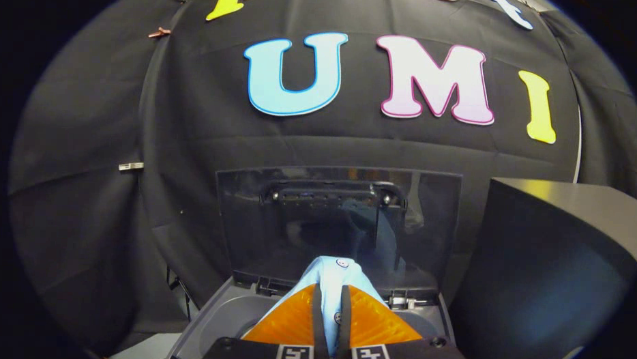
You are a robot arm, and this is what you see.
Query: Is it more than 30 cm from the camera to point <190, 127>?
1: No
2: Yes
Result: 2
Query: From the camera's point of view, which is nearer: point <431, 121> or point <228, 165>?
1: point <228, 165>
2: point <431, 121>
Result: 2
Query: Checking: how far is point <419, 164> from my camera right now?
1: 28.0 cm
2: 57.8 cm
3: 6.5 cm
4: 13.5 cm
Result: 2
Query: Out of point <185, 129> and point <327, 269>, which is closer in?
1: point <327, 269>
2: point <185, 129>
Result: 1
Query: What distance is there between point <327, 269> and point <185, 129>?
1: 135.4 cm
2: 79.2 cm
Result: 2
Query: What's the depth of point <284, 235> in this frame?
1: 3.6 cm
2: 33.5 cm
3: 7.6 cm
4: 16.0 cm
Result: 2
